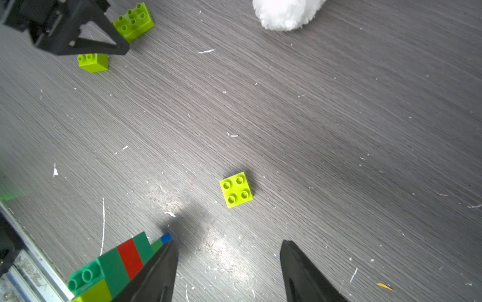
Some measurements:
open gripper how much for the green brick @ x=235, y=187? Tell me briefly.
Looks like 3.1 centimetres.
Depth of the matte grey wood grain from the viewer? Tell me briefly.
Maybe 19.9 centimetres.
Find the distance between the small lime brick @ x=94, y=62 and the camera. Tell me briefly.
Depth: 24.7 centimetres.
what depth is the green brick @ x=235, y=187 at
Tell me briefly.
About 19.8 centimetres from the camera.
